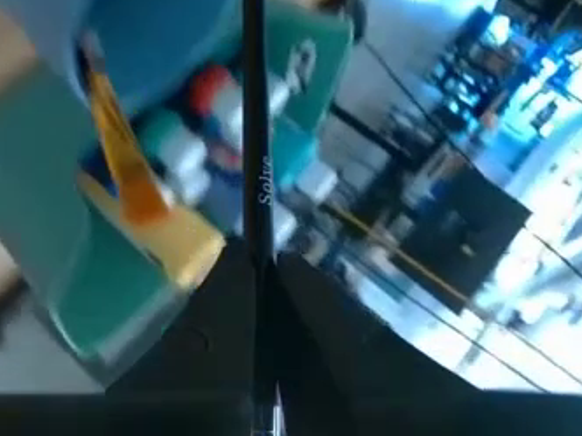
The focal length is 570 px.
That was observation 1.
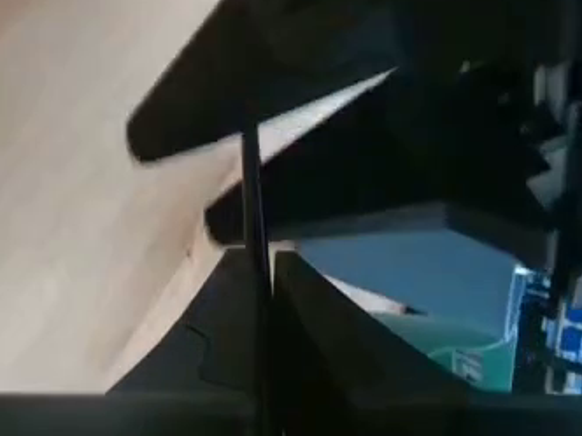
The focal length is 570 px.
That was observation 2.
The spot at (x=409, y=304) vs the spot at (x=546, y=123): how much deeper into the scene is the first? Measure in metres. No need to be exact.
Subtracting the depth of the spot at (x=546, y=123) from that of the spot at (x=409, y=304) gives 0.2 m.
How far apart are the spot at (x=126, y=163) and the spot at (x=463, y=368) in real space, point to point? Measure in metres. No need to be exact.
The estimated distance from the spot at (x=463, y=368) to the spot at (x=126, y=163) is 0.3 m.
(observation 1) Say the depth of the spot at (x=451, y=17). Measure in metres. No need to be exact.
The camera sees the spot at (x=451, y=17) at a depth of 4.3 m.
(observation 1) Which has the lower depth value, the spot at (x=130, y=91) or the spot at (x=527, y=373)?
Weighing the spot at (x=130, y=91) against the spot at (x=527, y=373) for camera distance, the nearer is the spot at (x=130, y=91).
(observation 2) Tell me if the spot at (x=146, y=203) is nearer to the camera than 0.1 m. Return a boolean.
false
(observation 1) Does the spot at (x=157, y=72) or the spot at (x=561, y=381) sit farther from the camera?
From the camera's viewpoint, the farther of the spot at (x=157, y=72) and the spot at (x=561, y=381) is the spot at (x=561, y=381).
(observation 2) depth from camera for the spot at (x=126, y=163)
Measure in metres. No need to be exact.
The distance from the camera to the spot at (x=126, y=163) is 0.2 m.
